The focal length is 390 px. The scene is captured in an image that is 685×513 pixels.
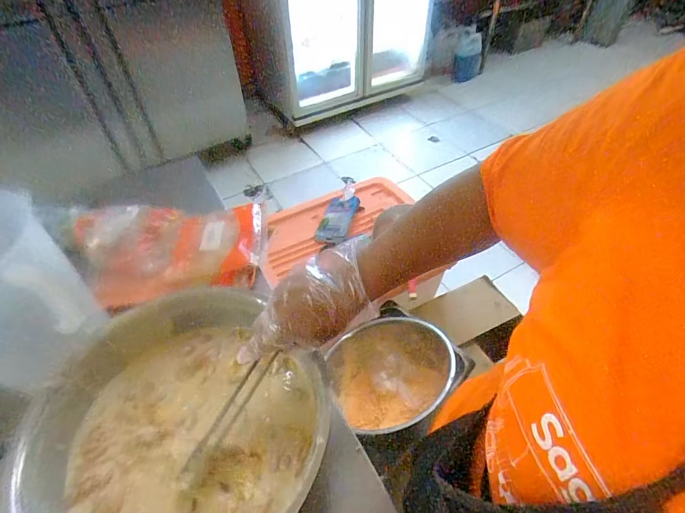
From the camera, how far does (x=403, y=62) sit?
8.098 ft

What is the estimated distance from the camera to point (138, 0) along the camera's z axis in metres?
1.31

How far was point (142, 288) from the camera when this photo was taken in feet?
2.33

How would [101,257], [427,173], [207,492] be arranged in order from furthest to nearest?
[427,173] > [101,257] > [207,492]

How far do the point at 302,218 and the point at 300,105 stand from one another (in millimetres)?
1135

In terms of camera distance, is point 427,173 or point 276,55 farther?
point 427,173

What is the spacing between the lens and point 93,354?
531 millimetres

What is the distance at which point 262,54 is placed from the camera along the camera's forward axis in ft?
5.57

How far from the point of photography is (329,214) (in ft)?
4.39

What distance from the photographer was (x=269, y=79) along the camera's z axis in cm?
189.6

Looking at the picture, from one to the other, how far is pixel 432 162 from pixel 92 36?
1.72 meters

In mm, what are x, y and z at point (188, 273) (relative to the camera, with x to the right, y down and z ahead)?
(-277, 30, 695)

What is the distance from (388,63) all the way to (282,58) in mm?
851

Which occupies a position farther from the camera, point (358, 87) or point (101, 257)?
point (358, 87)

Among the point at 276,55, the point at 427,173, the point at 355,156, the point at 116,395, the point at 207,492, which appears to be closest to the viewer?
the point at 207,492

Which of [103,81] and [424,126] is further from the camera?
[424,126]

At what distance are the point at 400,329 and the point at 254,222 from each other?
2.015ft

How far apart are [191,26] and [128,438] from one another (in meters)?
1.45

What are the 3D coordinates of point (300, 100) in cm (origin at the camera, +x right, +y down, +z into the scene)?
(-24.0, -89.0, 220.6)

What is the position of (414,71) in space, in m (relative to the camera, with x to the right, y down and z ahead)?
(0.480, -1.228, 2.564)

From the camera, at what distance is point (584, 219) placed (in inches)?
14.58

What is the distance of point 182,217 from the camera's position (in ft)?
2.59

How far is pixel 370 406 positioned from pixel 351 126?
173.7cm
